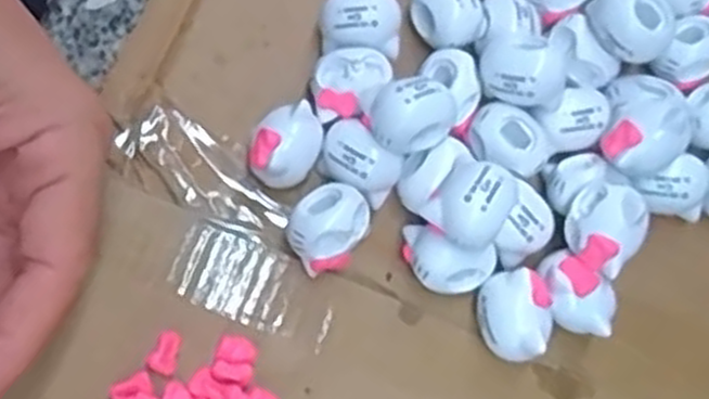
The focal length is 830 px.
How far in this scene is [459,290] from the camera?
25.7 centimetres

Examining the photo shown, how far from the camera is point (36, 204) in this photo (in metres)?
0.200

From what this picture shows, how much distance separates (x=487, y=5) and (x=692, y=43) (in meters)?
0.069

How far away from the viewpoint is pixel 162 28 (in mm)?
269

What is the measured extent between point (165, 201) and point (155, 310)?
0.034 m

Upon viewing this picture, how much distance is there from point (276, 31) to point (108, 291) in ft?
0.333

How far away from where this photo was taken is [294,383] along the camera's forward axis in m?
0.249

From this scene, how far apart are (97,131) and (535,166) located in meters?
0.138

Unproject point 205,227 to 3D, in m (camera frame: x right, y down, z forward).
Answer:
(-0.046, 0.008, 0.254)

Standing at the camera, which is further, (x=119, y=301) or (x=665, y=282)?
(x=665, y=282)

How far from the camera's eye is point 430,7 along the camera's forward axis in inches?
10.58

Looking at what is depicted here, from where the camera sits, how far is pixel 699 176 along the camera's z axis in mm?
273

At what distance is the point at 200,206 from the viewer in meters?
0.256

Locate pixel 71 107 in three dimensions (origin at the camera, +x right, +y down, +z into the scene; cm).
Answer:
(-7.2, -2.3, 20.4)

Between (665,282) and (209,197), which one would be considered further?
(665,282)

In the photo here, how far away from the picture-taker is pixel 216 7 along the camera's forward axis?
0.892ft

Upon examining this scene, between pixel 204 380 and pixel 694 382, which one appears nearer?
pixel 204 380

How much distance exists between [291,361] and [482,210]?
0.072 m

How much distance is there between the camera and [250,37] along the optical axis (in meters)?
0.273

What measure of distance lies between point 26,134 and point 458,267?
0.128 metres

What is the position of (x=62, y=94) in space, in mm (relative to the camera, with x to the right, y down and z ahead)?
(-74, -27, 204)
